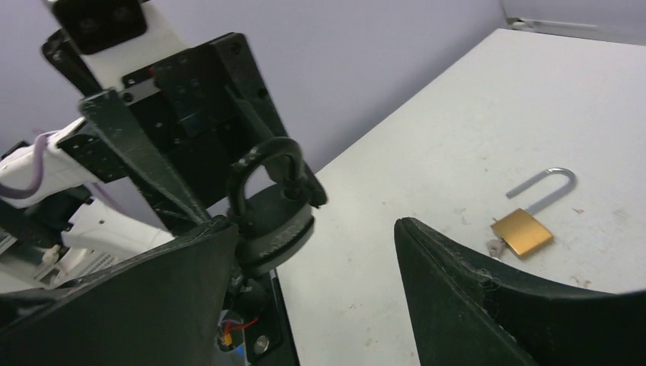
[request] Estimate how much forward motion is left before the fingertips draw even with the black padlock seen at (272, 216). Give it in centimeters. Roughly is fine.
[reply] About 2 centimeters along the axis.
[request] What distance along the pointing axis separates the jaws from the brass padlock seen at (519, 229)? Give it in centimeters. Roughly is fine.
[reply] Around 14 centimeters to go.
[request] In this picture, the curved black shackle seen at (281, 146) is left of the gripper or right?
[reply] Going by the photo, left.
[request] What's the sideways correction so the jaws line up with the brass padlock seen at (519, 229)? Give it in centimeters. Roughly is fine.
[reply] Just about 25 centimeters right.
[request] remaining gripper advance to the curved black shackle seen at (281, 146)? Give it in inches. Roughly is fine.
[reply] It's 1 inch.
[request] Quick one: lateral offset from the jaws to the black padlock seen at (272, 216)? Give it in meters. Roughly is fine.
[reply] Around 0.02 meters left.
